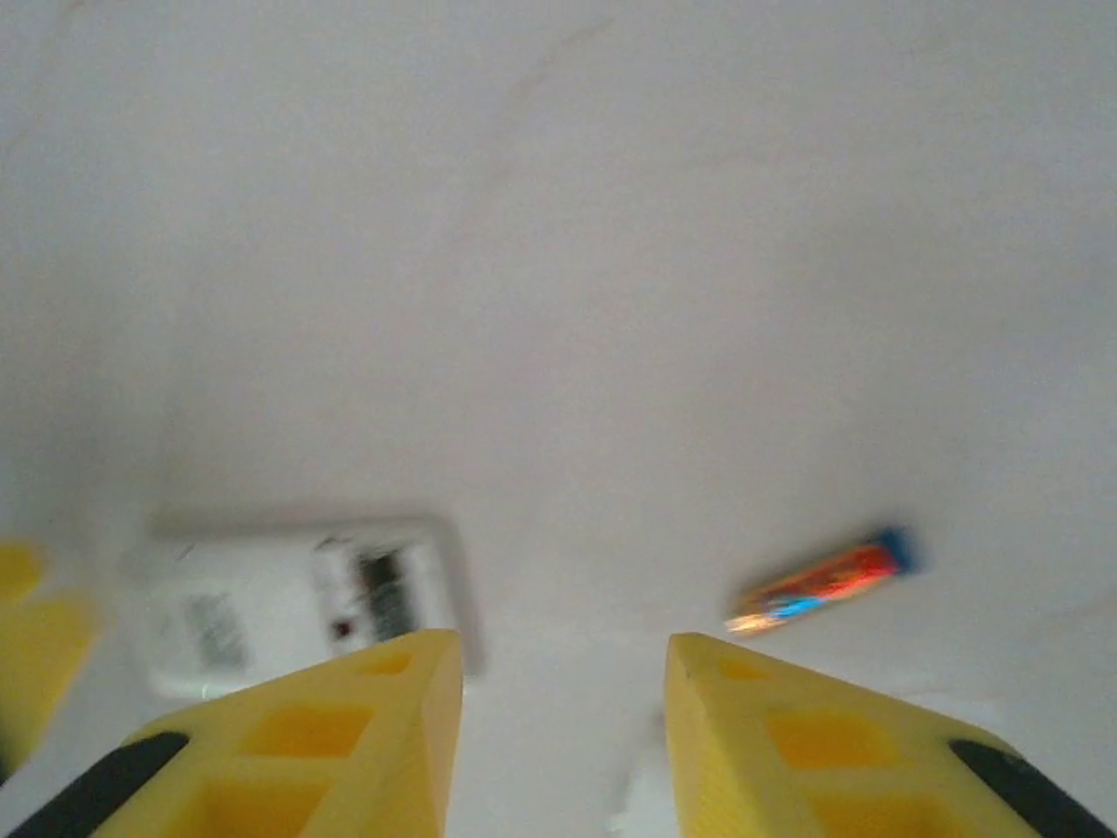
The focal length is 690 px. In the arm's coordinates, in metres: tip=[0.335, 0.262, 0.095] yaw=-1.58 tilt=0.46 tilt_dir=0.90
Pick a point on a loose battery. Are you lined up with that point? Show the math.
Loose battery: pixel (821, 585)
Where the gripper would land: (683, 501)
Gap right in the picture ≈ 0.032 m
Gap up in the picture ≈ -0.015 m
Picture right, in the arm's axes = (cos(yaw), sin(yaw)) = (cos(-1.58), sin(-1.58)) = (-0.009, -1.000)
Picture up, in the arm's axes = (-sin(yaw), cos(yaw)) = (1.000, -0.009)
Move = gap right × picture right + gap up × picture up = 0.032 × (-0.009, -1.000) + (-0.015) × (1.000, -0.009) = (-0.015, -0.032) m
Goal = tip + move = (0.335, 0.262) + (-0.015, -0.032) = (0.320, 0.230) m
Distance to move = √((-0.015)² + (-0.032)²) = 0.035 m
Lined up (within 0.02 m)? 0.035 ≥ 0.02, so no
